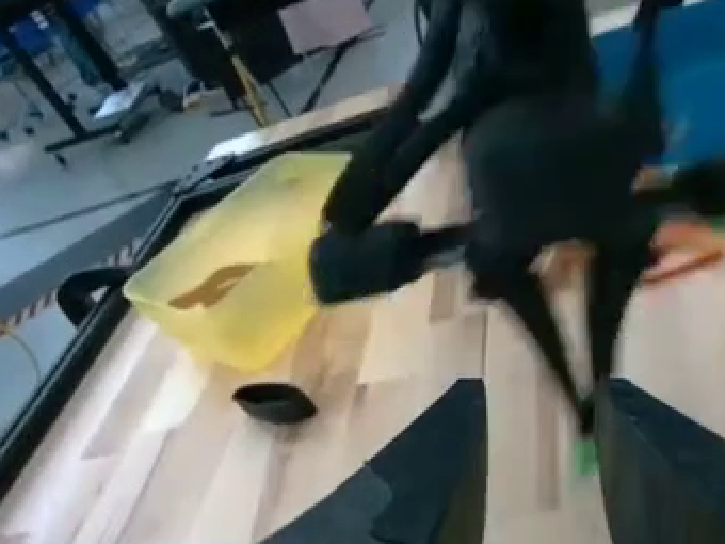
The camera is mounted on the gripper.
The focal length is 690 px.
[request] Would you say the spot at (180, 58) lies more than 300 cm from where the camera is?
[reply] Yes
[request] Quick one: depth of the spot at (207, 252)? Round it.
[reply] Around 61 cm
[request] i need the depth for the spot at (280, 419)
Round it.
[reply] Around 45 cm
[request] Tell me: the spot at (139, 329) or the spot at (45, 291), which is nearer the camera?
[reply] The spot at (139, 329)
[request] Is it the spot at (627, 178) or the spot at (536, 504) that's farther from the camera?
[reply] The spot at (536, 504)
[request] distance from the spot at (139, 329) to the spot at (280, 419)? Round it.
[reply] Around 24 cm
